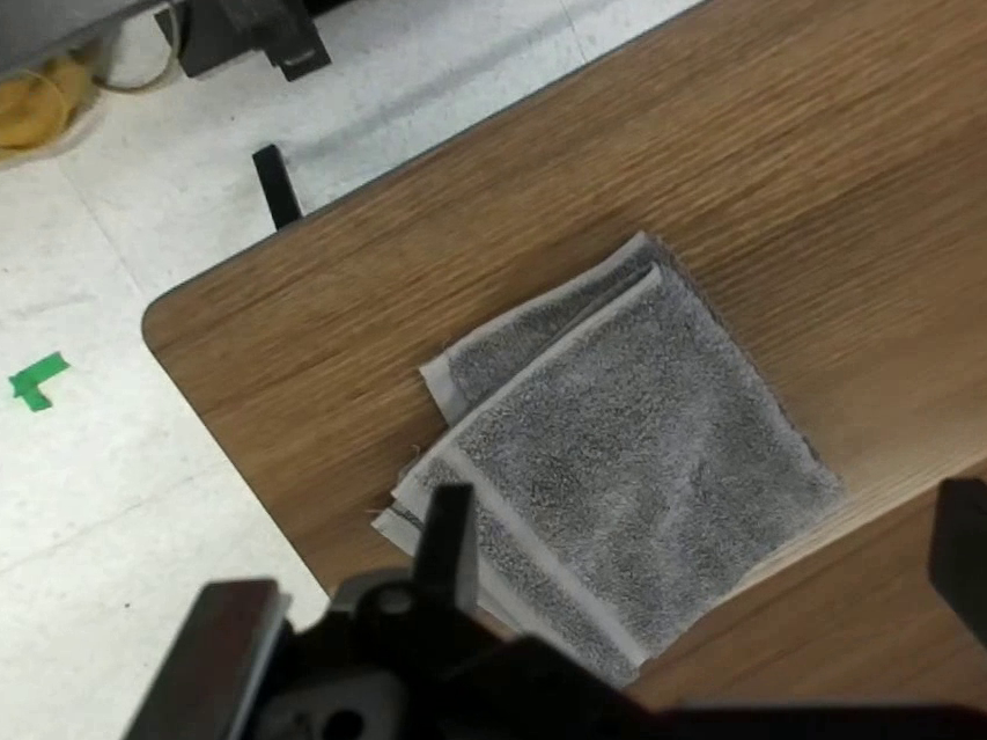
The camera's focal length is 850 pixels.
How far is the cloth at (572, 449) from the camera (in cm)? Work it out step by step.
True size: about 18.1 cm
Edge pixels: (474, 332), (707, 609)
Apparent size = sqrt((707 - 474)^2 + (609 - 332)^2) = 362 px
Distance from the camera = focal length * true size / apparent size = 850 * 18.1 / 362 = 42.5 cm
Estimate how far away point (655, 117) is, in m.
0.375
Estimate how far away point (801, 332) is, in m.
0.416
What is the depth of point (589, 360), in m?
0.384
